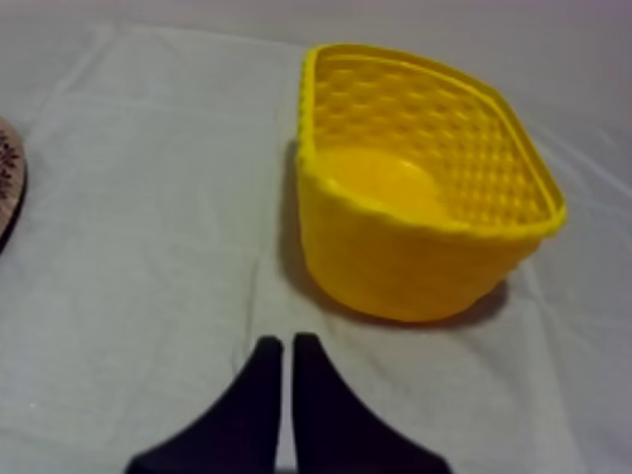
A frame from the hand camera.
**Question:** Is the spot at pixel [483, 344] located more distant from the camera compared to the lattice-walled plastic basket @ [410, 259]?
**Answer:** yes

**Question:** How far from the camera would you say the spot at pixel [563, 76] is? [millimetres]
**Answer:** around 609 mm

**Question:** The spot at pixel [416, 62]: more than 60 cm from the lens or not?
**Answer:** no

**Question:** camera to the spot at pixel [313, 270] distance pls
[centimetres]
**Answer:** around 32.0 cm

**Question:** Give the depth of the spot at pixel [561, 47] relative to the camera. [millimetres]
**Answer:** around 582 mm

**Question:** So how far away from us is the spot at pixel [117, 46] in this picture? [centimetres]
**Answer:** around 52.1 cm

